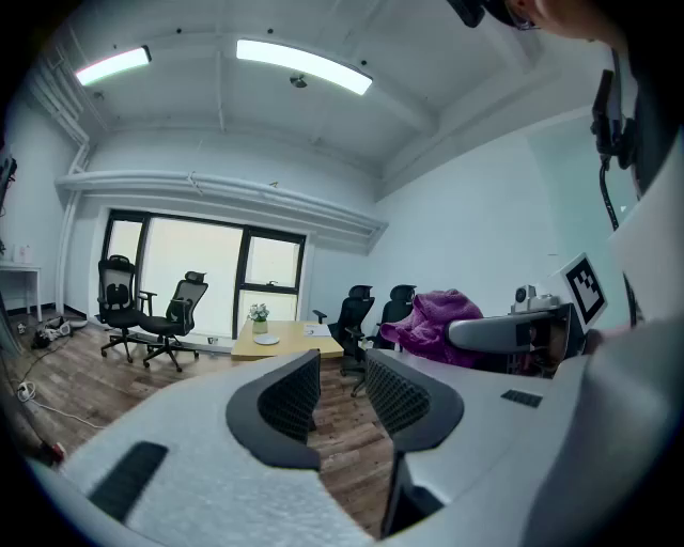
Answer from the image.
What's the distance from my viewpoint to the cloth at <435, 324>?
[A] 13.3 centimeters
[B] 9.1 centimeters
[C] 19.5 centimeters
A

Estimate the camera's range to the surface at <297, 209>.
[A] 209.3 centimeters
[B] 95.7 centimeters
A

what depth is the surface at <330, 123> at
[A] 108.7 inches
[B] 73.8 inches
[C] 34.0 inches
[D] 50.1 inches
B

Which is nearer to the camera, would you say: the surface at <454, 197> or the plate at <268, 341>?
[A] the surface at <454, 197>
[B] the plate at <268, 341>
B

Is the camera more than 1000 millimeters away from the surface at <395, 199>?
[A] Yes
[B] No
A

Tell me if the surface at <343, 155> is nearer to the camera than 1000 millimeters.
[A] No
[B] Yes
A

